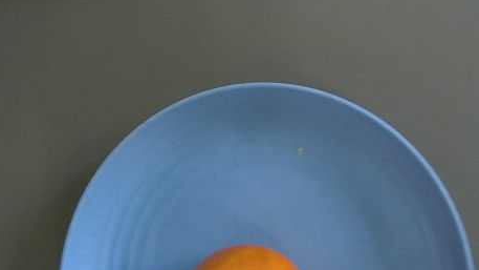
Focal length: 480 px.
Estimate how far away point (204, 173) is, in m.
0.29
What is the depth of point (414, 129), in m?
0.29
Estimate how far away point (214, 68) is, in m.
0.30
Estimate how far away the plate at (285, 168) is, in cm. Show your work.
Physical size ~ 20.9 cm
Edge pixels: (78, 207), (454, 207)
Size in pixels = 454 - 78 = 376 px
Depth = focal length * physical size / size in pixels = 480 * 20.9 / 376 = 26.7 cm
